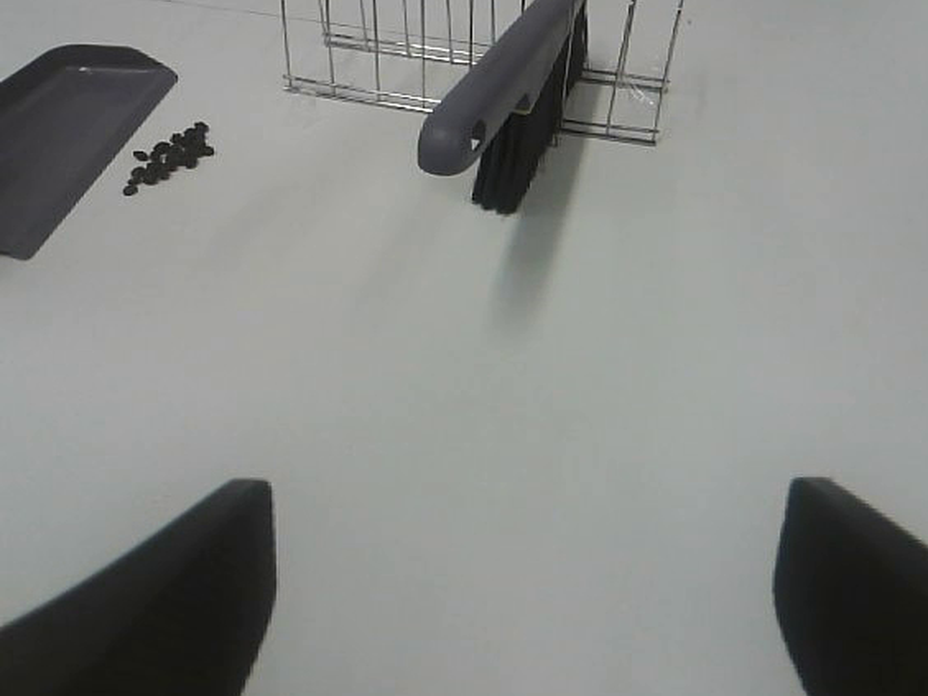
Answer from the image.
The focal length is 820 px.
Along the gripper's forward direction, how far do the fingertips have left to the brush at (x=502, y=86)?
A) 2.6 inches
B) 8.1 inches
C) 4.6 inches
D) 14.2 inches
D
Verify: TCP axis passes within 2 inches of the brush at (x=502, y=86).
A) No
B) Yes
B
